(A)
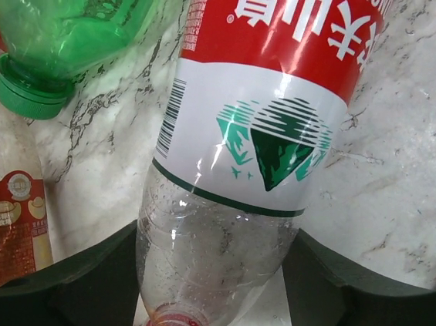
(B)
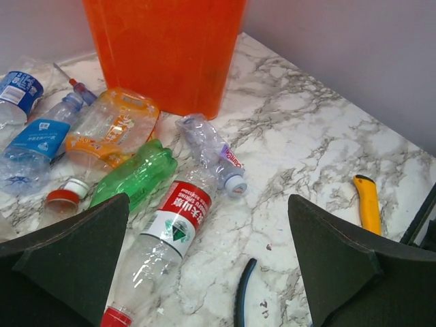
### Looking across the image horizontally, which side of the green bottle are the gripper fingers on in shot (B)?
Right

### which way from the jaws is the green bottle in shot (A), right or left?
Left

